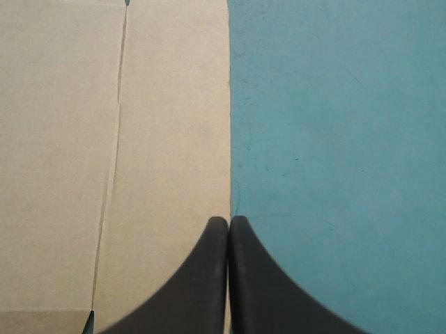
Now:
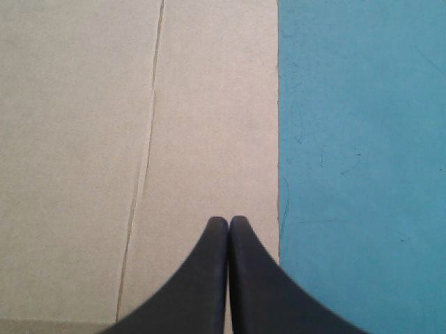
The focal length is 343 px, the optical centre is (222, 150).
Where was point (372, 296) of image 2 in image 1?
[305, 274]
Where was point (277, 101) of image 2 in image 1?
[229, 113]
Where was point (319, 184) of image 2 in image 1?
[264, 184]
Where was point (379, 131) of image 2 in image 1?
[313, 139]
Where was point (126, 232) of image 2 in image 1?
[98, 231]
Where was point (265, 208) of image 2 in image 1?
[219, 206]
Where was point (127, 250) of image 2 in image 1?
[99, 246]
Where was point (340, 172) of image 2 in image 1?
[281, 174]
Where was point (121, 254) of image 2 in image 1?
[94, 250]
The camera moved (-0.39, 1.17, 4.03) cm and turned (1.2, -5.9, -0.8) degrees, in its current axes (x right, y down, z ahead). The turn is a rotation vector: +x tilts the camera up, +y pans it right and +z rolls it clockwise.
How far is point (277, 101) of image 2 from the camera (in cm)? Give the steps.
In image 1: (229, 113)
Lens distortion: small
Corrected for the turn = (229, 113) rotated by (-1.2, 5.9, 0.8) degrees = (265, 120)
Shift in y = 120 − 101 = 19 px
Pixels from centre = 120 − 150 = -30 px
Depth = (focal length × move down − pixels from centre × move ahead) / shift = (343 × 1.17 − (-30) × 4.03) / 19 = (401.31 − (-120.9)) / 19 = 522.21 / 19 = 27.5 cm
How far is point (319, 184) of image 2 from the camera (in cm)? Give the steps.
In image 1: (264, 184)
Lens distortion: small
Corrected for the turn = (264, 184) rotated by (-1.2, 5.9, 0.8) degrees = (300, 193)
Shift in x = 300 − 319 = -19 px
Pixels from centre = 300 − 222 = 78 px
Depth = (focal length × move right − pixels from centre × move ahead) / shift = (343 × (-0.39) − 78 × 4.03) / (-19) = (-133.77 − 314.34) / (-19) = -448.11 / (-19) = 23.6 cm
